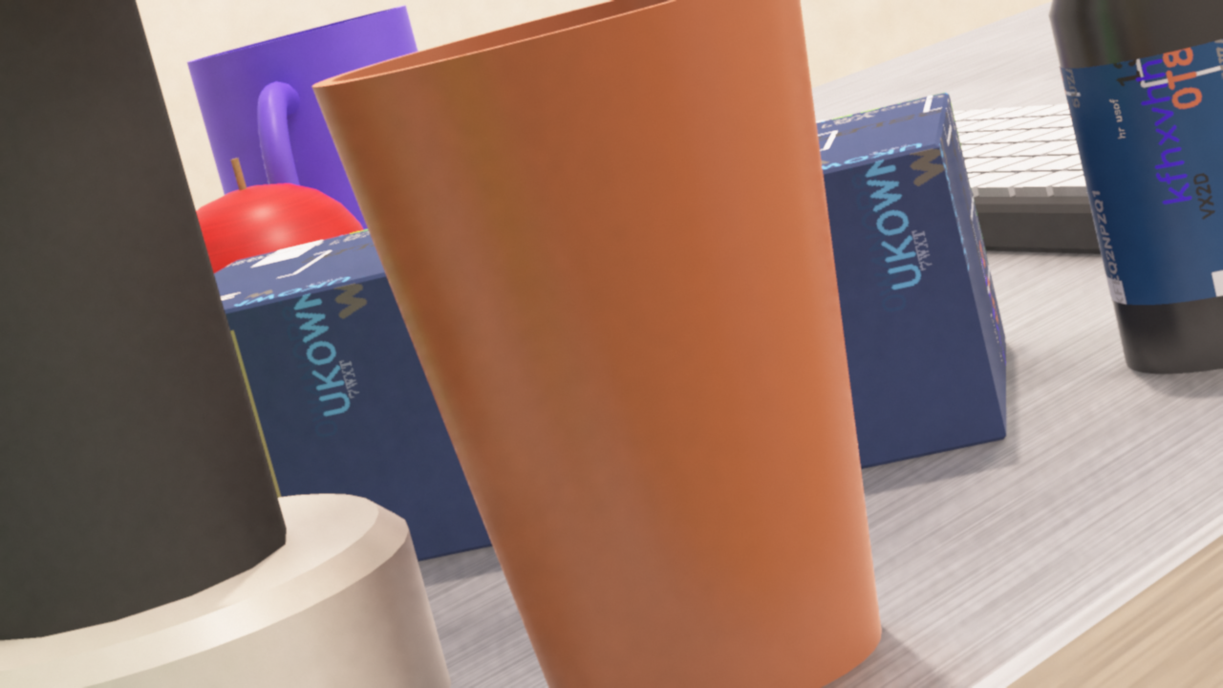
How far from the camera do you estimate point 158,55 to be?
339.1 cm

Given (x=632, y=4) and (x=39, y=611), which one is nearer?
(x=39, y=611)

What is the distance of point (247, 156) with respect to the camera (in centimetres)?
86.7

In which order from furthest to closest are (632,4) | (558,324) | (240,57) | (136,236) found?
(240,57), (632,4), (136,236), (558,324)

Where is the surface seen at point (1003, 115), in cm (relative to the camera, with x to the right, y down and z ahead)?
(14.0, -8.1, 87.9)

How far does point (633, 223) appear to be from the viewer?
348 mm

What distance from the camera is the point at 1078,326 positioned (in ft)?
1.903

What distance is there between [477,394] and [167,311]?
0.171 feet

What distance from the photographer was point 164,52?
11.130 feet

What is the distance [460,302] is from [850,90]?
3.178 ft

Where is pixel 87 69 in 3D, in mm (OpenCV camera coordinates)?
(-79, -41, 372)

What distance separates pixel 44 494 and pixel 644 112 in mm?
110

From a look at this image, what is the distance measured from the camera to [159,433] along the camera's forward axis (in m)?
0.378

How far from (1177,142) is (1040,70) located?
0.680m

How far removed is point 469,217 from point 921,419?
0.548 feet

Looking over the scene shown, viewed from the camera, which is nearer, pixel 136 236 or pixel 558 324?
pixel 558 324

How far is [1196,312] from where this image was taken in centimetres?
50.3

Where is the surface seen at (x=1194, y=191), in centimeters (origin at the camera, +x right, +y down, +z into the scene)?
(11.7, -3.1, 49.7)

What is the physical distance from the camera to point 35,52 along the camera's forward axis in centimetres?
36.6

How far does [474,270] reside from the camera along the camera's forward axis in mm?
355

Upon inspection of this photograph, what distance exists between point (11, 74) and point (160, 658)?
0.292ft

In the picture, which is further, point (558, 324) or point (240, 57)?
point (240, 57)

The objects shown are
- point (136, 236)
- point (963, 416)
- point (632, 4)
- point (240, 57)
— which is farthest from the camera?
point (240, 57)
